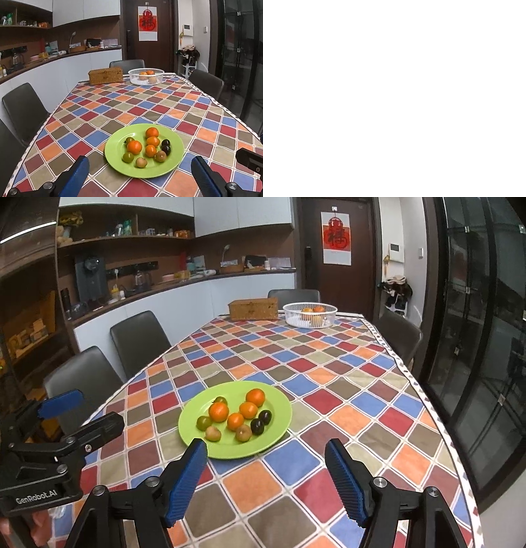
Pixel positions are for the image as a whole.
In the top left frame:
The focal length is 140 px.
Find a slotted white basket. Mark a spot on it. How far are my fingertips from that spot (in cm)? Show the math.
Where the fingertips would meet: pixel (140, 155), depth ≈ 13.1 cm
Slotted white basket: pixel (146, 76), depth ≈ 85.9 cm
Ahead = object depth - fingertip depth = 85.9 - 13.1 = 72.8 cm
Right of the fingertips ≈ 4.0 cm
Down from the fingertips ≈ -31.0 cm
Straight-line distance = √(ahead² + right² + down²) = √(72.8² + 4.0² + (-31.0)²) = 79.2 cm
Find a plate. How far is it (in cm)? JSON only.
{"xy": [116, 165], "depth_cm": 32.7}
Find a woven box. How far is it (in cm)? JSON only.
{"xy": [105, 76], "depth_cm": 96.7}
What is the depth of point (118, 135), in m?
0.430
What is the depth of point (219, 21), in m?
1.362
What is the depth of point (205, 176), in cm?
8.6
